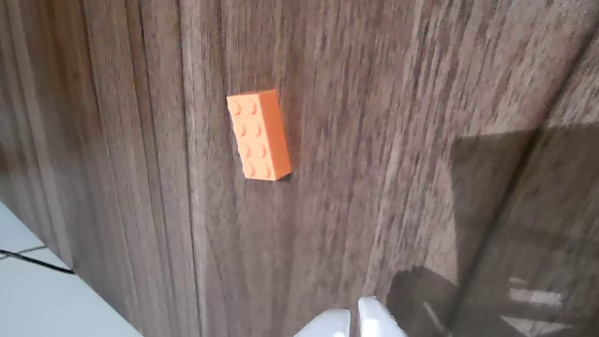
What is the true length of the lego block at pixel <258, 134>, not its size in pixels?
Answer: 3.4 centimetres.
how wide is the lego block at pixel <258, 134>, more than 0.8 centimetres? Yes or no?
Answer: Yes.
